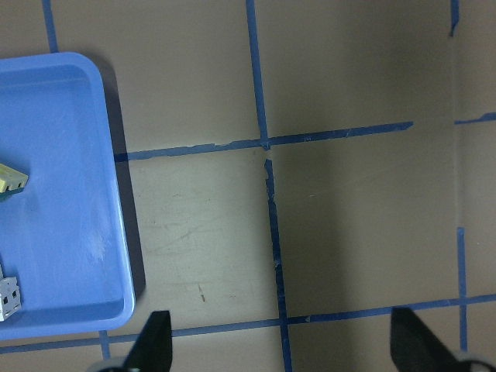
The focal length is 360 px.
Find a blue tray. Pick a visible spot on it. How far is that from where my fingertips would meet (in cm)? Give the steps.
Where the fingertips would meet: at (278, 316), depth ≈ 16.0 cm
Blue tray: at (64, 248), depth ≈ 45.8 cm
Forward = object depth - fingertip depth = 45.8 - 16.0 = 29.8 cm
Right of the fingertips ≈ -24.9 cm
Down from the fingertips ≈ 2.0 cm
Straight-line distance = √(forward² + right² + down²) = √(29.8² + (-24.9)² + 2.0²) = 38.9 cm
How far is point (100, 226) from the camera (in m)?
0.455
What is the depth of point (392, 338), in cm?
14.4
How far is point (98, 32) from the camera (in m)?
0.424
